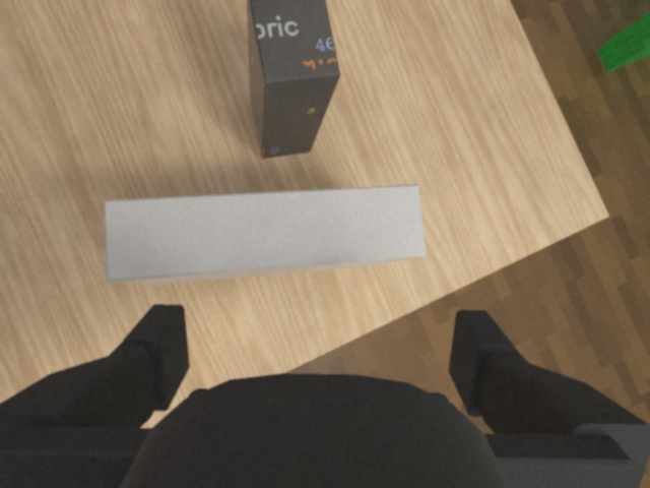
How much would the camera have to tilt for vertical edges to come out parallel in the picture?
79 degrees.

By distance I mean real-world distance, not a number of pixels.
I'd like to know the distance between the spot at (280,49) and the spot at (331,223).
0.06 m.

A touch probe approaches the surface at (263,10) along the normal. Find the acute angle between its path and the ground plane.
90 degrees.

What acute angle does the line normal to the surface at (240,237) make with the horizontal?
90 degrees.

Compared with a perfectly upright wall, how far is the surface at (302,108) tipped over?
0 degrees.

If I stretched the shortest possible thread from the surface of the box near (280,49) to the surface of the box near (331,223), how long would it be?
0.03 m.

